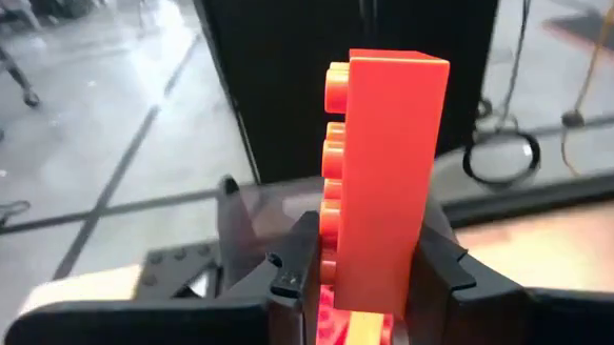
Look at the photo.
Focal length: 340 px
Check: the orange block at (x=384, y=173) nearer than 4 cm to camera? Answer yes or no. No.
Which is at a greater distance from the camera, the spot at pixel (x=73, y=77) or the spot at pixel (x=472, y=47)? The spot at pixel (x=73, y=77).
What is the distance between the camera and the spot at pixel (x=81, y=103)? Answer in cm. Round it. Approx. 301 cm.
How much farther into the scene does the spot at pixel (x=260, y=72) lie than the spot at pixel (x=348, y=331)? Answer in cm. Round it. Approx. 113 cm.
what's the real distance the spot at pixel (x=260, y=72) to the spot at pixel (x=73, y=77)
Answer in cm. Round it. Approx. 321 cm.
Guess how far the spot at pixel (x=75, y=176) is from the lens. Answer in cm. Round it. Approx. 213 cm.
